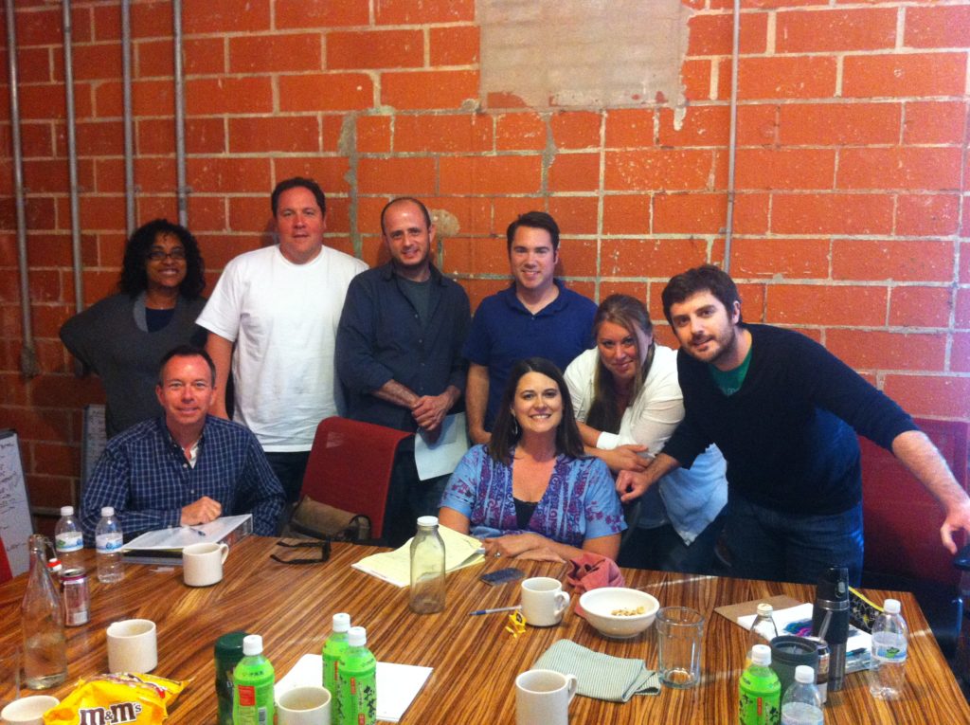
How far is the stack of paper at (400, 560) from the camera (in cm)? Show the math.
Edge pixels: (367, 574), (476, 538)
Actual size ≈ 28.1 cm
Apparent size = √((476 − 367)² + (574 − 538)²) = 115 px
Focal length ≈ 900 px
Distance from the camera = focal length × actual size ÷ apparent size = 900 × 28.1 ÷ 115 = 219.9 cm
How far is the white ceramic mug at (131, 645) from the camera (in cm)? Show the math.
Edge pixels: (131, 618), (131, 673)
Actual size ≈ 10.0 cm
Apparent size = 673 − 618 = 55 px
Distance from the camera = focal length × actual size ÷ apparent size = 900 × 10.0 ÷ 55 = 163.6 cm
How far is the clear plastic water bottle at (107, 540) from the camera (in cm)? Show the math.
Edge pixels: (108, 506), (109, 584)
Actual size ≈ 18.3 cm
Apparent size = √((109 − 108)² + (584 − 506)²) = 78 px
Distance from the camera = focal length × actual size ÷ apparent size = 900 × 18.3 ÷ 78 = 211.2 cm
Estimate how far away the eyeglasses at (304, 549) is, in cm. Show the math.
Edge pixels: (272, 551), (331, 552)
Actual size ≈ 14.8 cm
Apparent size = √((331 − 272)² + (552 − 551)²) = 59 px
Distance from the camera = focal length × actual size ÷ apparent size = 900 × 14.8 ÷ 59 = 225.8 cm
